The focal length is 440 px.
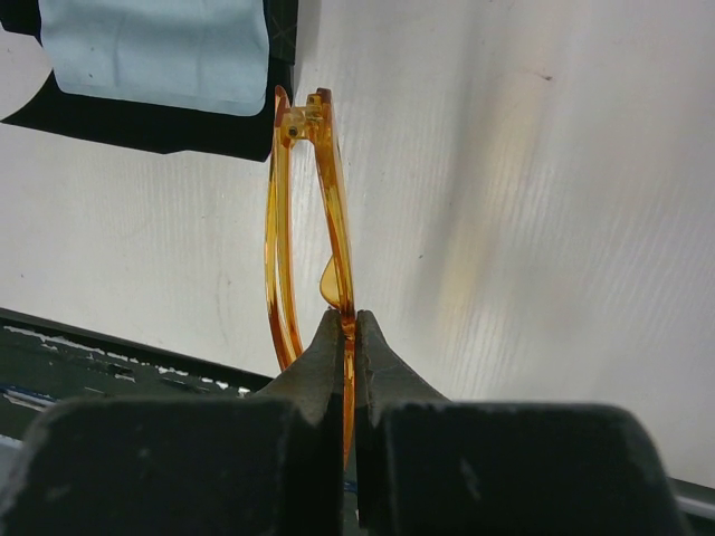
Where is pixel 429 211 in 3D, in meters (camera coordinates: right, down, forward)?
(0.040, -0.032, 0.241)

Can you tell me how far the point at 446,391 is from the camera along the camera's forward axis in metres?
0.274

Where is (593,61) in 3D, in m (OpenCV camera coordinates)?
(0.110, -0.097, 0.201)

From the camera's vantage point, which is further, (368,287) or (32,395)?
(32,395)

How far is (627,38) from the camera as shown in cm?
19.5

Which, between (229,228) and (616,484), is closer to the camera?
(616,484)

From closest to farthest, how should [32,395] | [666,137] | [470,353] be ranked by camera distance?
[666,137]
[470,353]
[32,395]

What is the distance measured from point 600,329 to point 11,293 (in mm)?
418

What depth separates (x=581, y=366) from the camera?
0.248 m

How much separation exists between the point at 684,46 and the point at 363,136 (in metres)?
0.151

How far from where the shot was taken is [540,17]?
0.200 metres

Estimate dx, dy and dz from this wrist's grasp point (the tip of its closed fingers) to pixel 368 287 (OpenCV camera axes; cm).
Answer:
(0.8, -0.6, 11.5)

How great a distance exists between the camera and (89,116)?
0.244 m

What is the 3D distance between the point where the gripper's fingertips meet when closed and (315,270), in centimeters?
12.3

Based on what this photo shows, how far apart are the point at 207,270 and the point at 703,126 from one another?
28.1 cm

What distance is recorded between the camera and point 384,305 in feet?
0.869

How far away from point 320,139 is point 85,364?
31.9 cm

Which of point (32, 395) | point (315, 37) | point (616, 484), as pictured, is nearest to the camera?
point (616, 484)

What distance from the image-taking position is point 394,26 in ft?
0.708

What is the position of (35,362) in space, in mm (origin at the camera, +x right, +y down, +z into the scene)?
(-263, 76, 353)

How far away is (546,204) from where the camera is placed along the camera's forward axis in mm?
225

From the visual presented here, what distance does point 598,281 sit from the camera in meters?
0.231

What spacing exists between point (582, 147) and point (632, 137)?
0.87 inches

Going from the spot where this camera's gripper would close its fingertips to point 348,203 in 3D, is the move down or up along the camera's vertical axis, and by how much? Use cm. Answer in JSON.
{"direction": "up", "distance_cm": 5.4}

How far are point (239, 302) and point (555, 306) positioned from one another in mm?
194

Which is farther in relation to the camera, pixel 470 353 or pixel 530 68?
pixel 470 353

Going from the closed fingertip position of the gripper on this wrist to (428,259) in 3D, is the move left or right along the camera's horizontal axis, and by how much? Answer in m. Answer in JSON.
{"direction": "right", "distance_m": 0.042}
